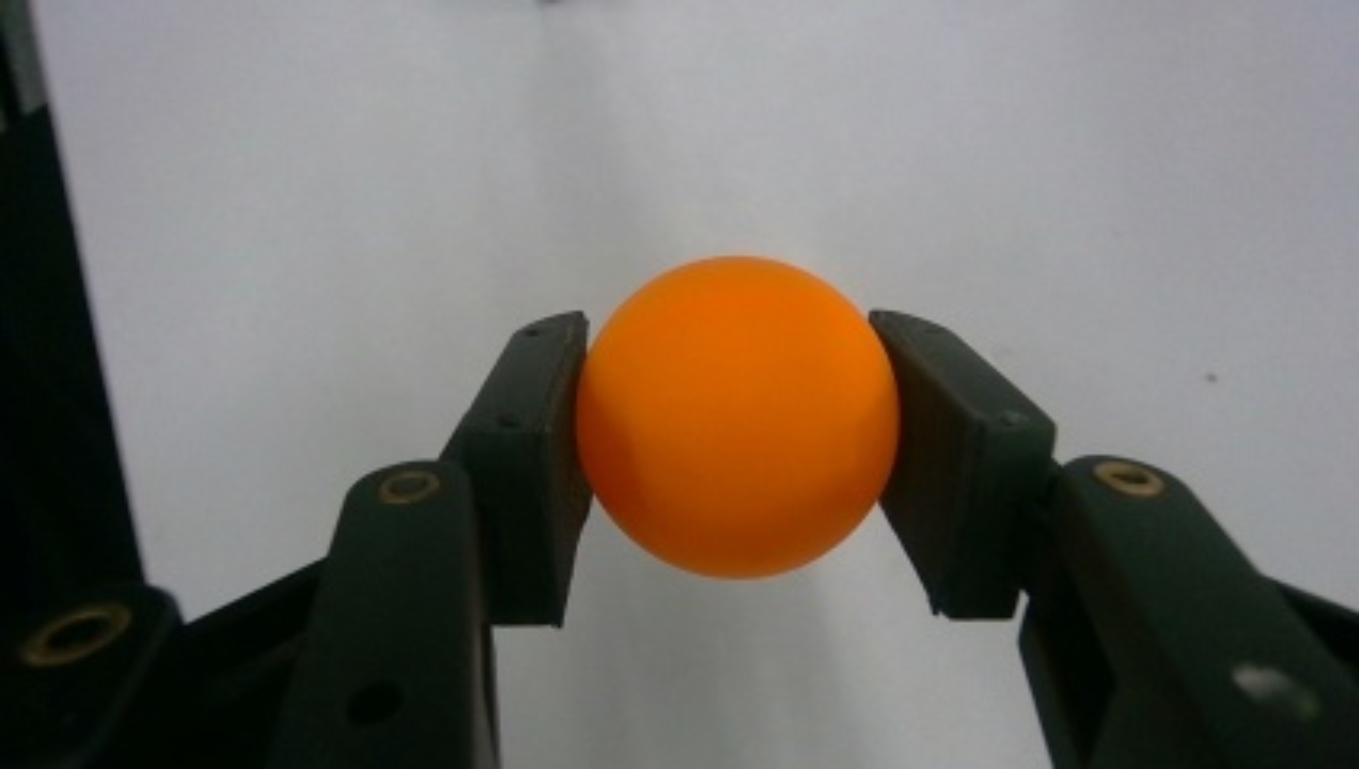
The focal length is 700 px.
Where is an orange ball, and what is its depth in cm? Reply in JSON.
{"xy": [738, 418], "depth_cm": 8.6}
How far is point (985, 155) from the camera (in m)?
0.182
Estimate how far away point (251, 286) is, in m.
0.208
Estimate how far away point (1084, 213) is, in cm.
17.8
